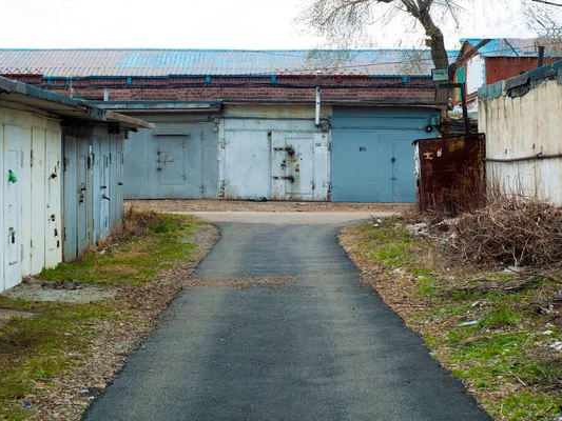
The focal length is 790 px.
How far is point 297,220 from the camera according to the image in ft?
68.6

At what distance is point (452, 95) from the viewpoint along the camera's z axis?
34.4m

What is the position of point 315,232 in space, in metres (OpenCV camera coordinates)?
(0.82, 0.51, 18.74)

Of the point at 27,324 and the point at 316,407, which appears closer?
the point at 316,407

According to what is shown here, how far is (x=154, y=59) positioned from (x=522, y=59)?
16.6m

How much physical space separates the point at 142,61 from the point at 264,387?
25386mm

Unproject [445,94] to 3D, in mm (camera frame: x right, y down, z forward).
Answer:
(5445, -3857, 26308)

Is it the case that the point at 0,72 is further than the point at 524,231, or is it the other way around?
the point at 0,72

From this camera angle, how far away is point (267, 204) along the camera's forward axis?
25.7m

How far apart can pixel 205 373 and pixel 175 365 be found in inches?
15.3

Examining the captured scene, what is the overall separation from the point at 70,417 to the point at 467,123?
13.9m

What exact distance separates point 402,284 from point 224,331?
3597 millimetres

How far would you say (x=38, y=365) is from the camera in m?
7.02

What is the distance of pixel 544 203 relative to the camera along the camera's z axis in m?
11.9

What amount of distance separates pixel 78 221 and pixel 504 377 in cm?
1009

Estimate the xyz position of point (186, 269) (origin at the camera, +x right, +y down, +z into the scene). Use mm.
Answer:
(-1623, 1019, 13583)

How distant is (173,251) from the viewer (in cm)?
1560

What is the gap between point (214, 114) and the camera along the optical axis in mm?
26699

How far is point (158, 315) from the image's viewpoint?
9.80 metres

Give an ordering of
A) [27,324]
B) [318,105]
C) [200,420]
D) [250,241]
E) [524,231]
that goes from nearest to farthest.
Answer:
1. [200,420]
2. [27,324]
3. [524,231]
4. [250,241]
5. [318,105]

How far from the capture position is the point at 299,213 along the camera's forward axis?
76.4ft

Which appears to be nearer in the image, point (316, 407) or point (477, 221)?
point (316, 407)

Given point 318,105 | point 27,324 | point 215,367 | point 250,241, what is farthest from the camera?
point 318,105
